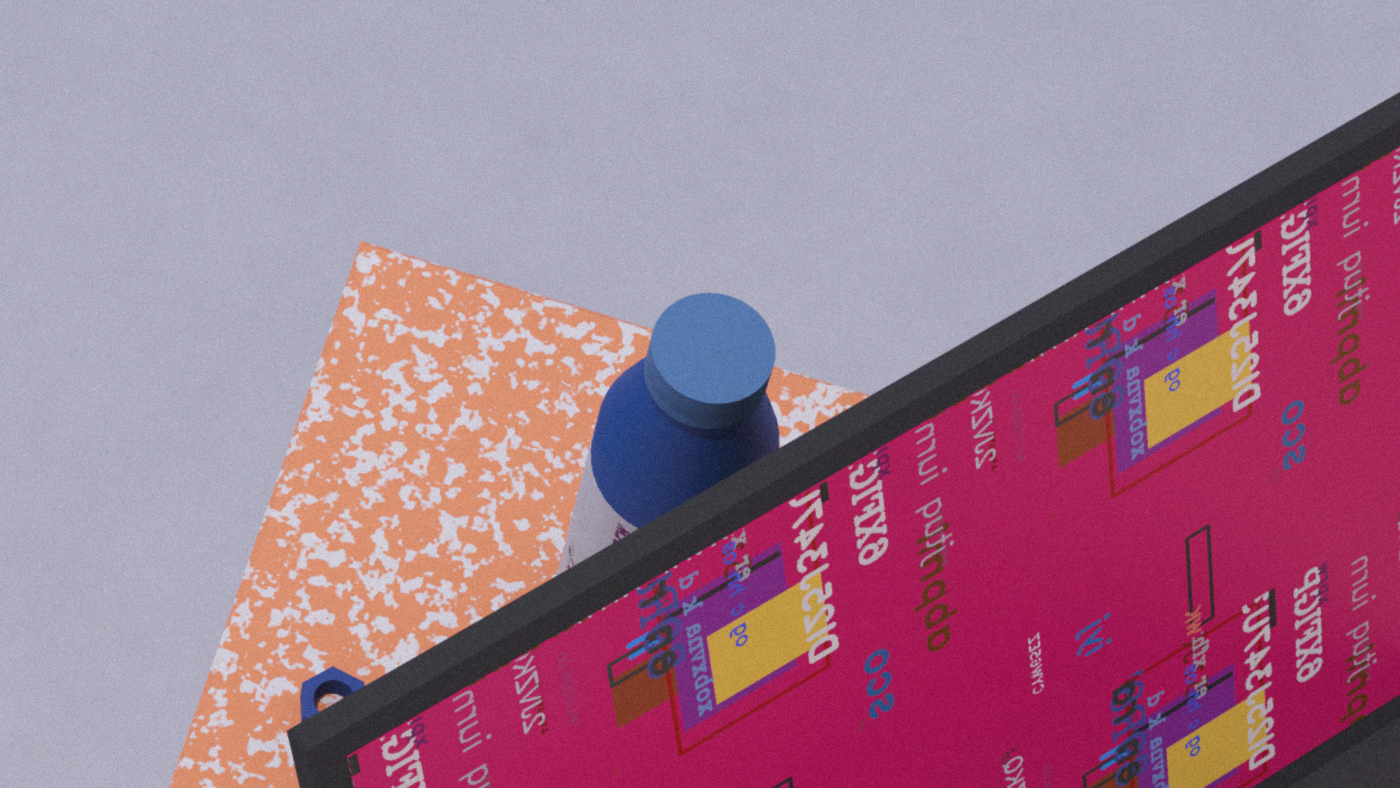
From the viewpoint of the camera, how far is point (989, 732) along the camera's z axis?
4.113 feet

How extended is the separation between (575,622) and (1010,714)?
15.6 cm

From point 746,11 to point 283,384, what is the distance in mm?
317

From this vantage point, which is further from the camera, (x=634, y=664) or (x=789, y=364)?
(x=789, y=364)

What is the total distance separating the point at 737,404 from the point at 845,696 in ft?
0.244

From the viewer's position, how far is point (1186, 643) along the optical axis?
128.3 centimetres

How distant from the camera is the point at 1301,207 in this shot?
1.217 m

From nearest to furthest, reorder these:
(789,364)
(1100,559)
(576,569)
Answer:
(576,569)
(1100,559)
(789,364)

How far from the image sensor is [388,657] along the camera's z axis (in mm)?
1342

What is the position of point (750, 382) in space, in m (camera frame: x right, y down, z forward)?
(0.012, -0.003, 1.228)

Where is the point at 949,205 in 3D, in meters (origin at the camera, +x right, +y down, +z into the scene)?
(0.122, -0.092, 2.538)

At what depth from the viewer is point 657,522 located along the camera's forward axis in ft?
3.768

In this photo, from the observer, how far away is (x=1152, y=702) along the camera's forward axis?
1288mm

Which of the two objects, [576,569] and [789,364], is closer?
[576,569]

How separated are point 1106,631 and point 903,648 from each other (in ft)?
0.224

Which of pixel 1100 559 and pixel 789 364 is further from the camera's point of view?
pixel 789 364

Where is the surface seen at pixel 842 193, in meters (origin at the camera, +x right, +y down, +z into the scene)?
(0.070, -0.098, 2.533)

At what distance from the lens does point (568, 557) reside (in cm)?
132.2

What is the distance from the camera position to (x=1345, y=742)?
1.351 m

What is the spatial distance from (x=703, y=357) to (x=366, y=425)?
16.9cm

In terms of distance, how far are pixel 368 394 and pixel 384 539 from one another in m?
0.043

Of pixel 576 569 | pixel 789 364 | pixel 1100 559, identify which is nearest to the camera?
pixel 576 569

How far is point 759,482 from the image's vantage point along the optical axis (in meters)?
1.154
